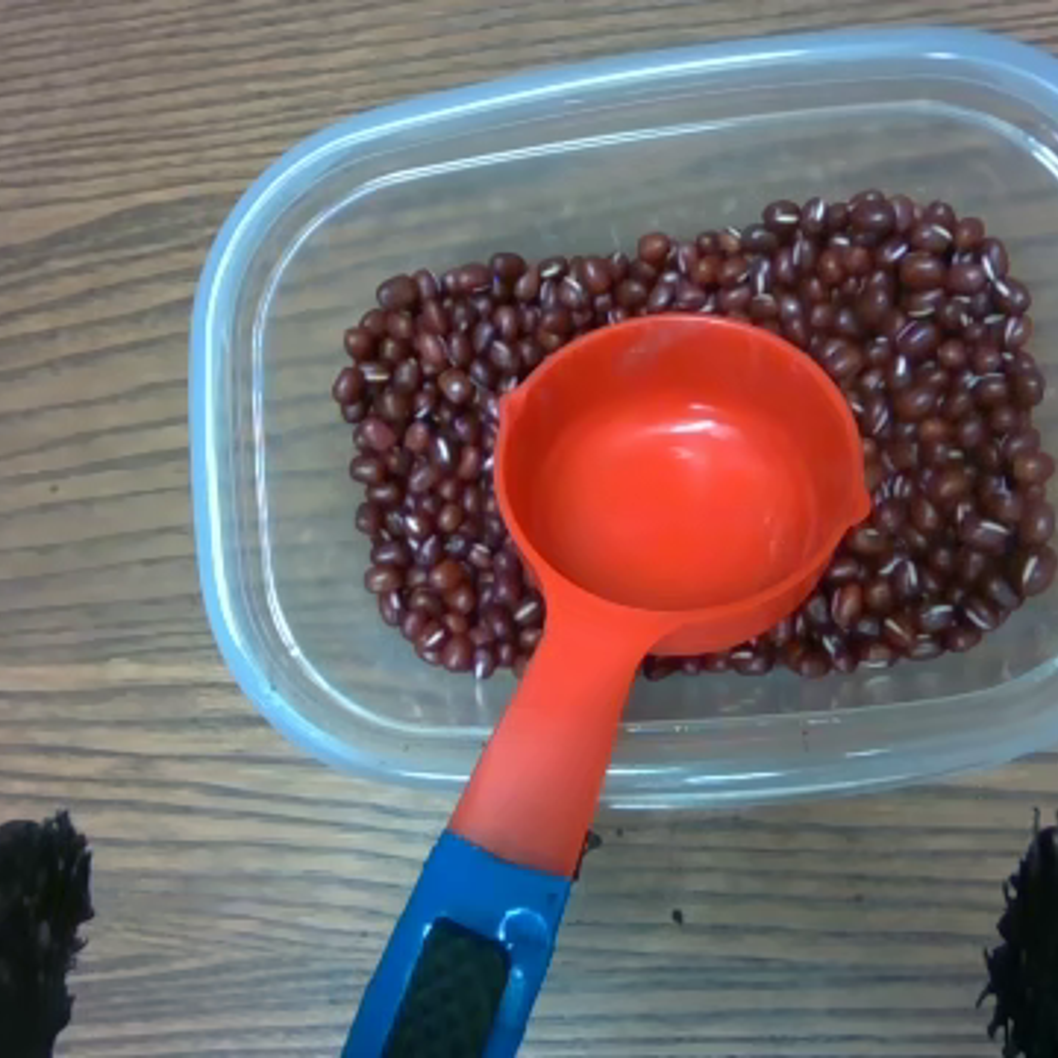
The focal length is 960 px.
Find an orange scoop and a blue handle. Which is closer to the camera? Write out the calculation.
Orange scoop: at (677, 459), depth ≈ 18.6 cm
Blue handle: at (456, 980), depth ≈ 13.0 cm
Compare the depths: 13.0 < 18.6
Closer to the camera: blue handle
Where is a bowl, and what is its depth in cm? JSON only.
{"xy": [542, 163], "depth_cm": 16.6}
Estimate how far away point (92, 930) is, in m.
0.237
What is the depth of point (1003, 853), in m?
0.205
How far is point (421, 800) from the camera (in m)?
0.226
